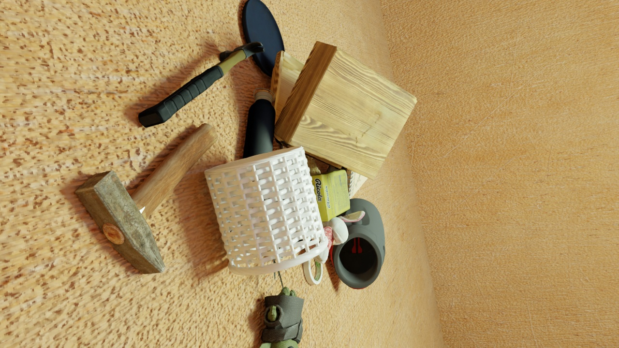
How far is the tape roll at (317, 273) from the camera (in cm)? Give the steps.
Edge pixels: (310, 260), (310, 285)
Actual span parallel to the image plane: about 6.4 cm
Span in pixels = 285 - 260 = 25 px
Focal length: about 440 px
Depth = focal length * actual span / span in pixels = 440 * 6.4 / 25 = 112.6 cm
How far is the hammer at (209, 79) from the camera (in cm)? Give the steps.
Edge pixels: (140, 124), (256, 42)
Actual span parallel to the image plane: about 25.2 cm
Span in pixels = sqrt((256 - 140)^2 + (124 - 42)^2) = 142 px
Depth = focal length * actual span / span in pixels = 440 * 25.2 / 142 = 78.1 cm
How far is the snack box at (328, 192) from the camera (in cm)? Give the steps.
Edge pixels: (318, 174), (328, 221)
Actual span parallel to the image plane: about 12.8 cm
Span in pixels = sqrt((328 - 318)^2 + (221 - 174)^2) = 48 px
Depth = focal length * actual span / span in pixels = 440 * 12.8 / 48 = 117.3 cm
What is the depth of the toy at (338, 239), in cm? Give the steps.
Edge pixels: (364, 211), (315, 260)
Actual span parallel to the image plane: about 18.6 cm
Span in pixels = sqrt((364 - 315)^2 + (260 - 211)^2) = 69 px
Depth = focal length * actual span / span in pixels = 440 * 18.6 / 69 = 118.6 cm
